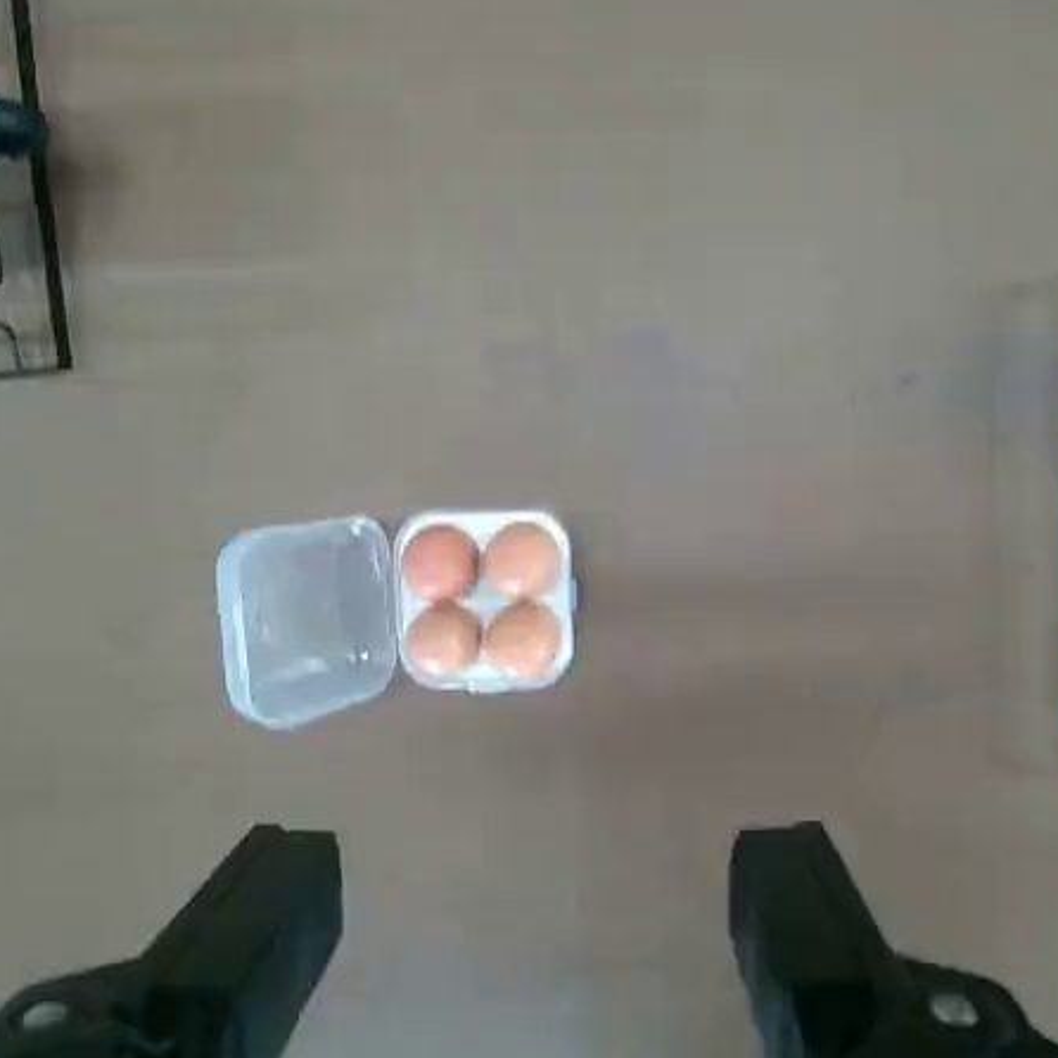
Query: What width must the gripper clear to close on the small orange-brown oval egg at (523,646)?
Result: 3.9 cm
